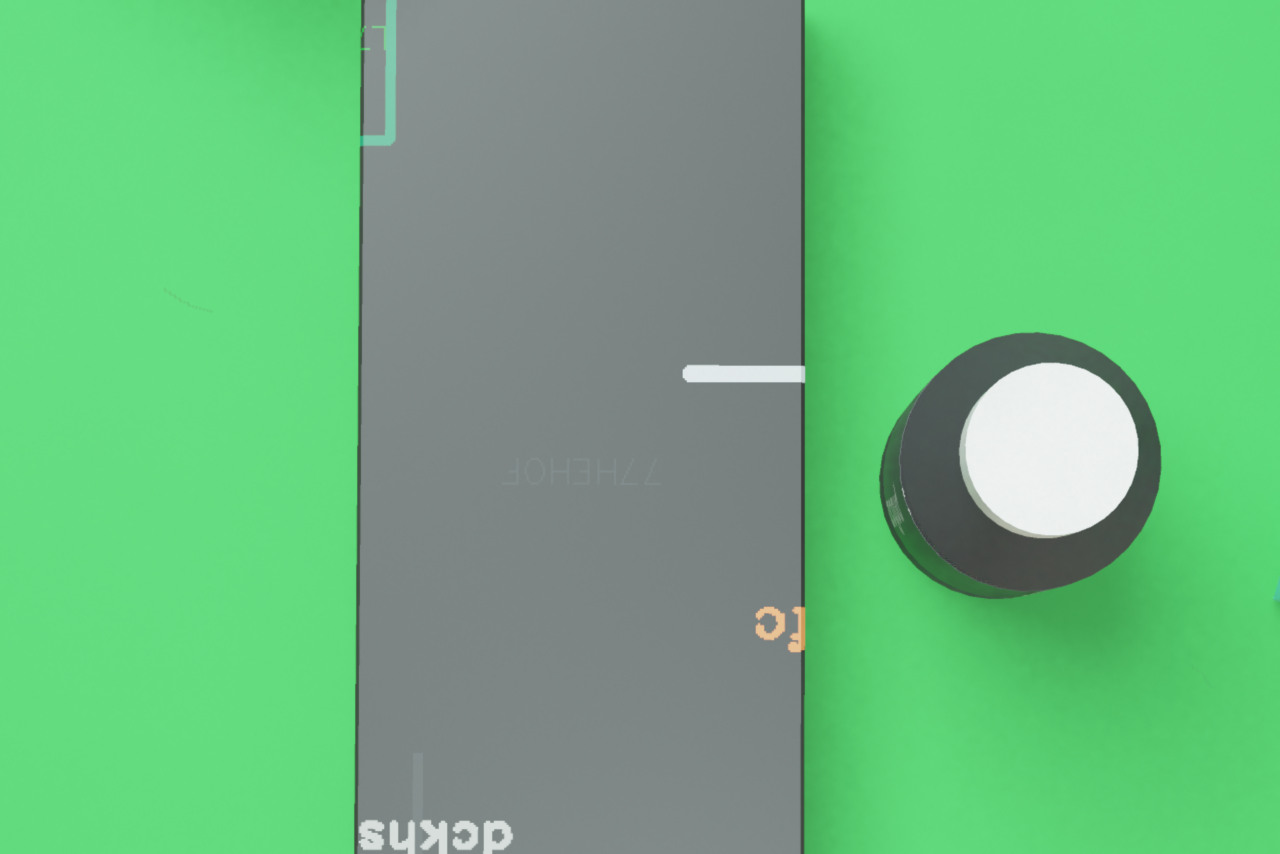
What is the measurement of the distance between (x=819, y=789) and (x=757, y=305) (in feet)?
0.334

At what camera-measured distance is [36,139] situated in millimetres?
766

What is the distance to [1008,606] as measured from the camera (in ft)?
2.492

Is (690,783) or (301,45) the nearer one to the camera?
(690,783)

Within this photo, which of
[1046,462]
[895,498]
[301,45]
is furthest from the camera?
[301,45]

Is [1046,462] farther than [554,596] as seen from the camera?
No

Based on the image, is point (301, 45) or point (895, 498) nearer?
point (895, 498)

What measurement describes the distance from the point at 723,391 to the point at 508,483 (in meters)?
0.045

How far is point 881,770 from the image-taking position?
757 mm

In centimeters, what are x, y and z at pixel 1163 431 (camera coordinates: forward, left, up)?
(76.2, -10.6, -0.1)

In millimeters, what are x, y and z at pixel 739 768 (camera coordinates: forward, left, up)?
(721, -19, -65)

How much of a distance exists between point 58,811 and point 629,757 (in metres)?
0.121

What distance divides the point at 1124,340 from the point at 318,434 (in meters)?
0.164

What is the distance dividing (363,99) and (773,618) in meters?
0.128

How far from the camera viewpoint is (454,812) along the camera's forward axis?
720 mm

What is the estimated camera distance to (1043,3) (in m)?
0.768

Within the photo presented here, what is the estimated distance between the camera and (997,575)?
26.92 inches

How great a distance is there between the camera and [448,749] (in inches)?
28.38

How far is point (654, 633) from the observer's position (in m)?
0.722

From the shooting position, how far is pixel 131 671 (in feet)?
2.490

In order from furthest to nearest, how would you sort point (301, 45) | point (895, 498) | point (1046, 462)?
1. point (301, 45)
2. point (895, 498)
3. point (1046, 462)

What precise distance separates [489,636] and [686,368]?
0.064 metres

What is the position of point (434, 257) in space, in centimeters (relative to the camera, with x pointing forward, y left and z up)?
(72.7, 4.0, 3.3)
